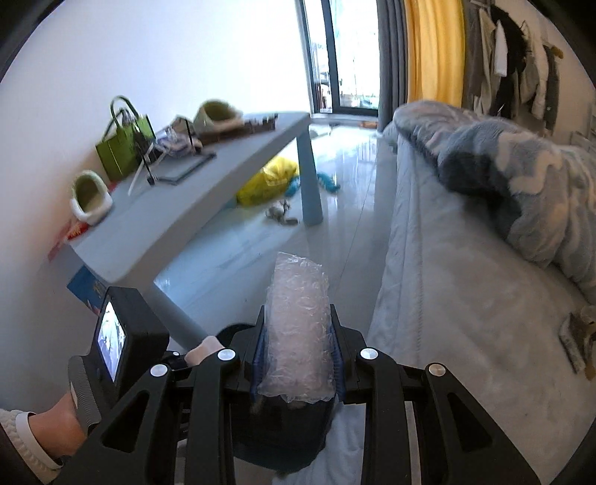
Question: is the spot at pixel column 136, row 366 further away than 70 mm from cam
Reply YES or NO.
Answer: YES.

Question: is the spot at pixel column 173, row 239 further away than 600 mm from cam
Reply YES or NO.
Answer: NO.

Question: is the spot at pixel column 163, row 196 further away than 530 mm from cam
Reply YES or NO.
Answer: NO.

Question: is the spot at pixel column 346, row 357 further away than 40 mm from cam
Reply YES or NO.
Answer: YES.

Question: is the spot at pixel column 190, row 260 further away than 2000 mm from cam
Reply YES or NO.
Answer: NO.

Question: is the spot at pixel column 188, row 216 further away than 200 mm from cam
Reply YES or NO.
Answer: YES.

